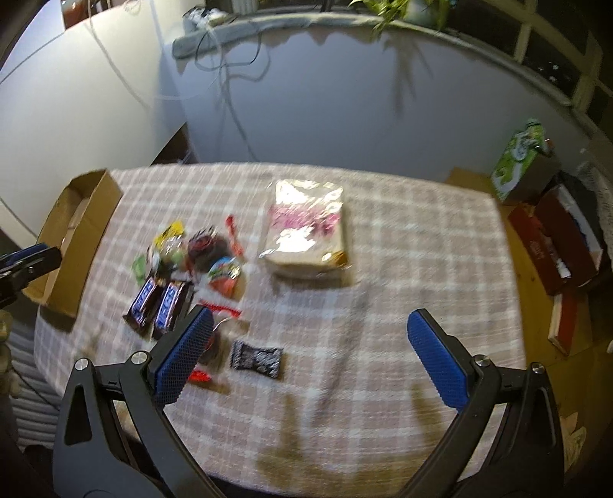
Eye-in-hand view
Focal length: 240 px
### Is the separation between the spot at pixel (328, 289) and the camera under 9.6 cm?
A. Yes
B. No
B.

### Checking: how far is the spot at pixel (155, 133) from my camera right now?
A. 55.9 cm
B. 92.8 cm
A.

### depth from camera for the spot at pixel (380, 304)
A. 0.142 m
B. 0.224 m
B.

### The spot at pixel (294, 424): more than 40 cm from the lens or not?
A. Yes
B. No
B.

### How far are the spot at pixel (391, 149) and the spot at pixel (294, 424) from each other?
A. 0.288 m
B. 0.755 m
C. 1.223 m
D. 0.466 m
B.

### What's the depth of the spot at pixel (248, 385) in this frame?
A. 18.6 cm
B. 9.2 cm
A.

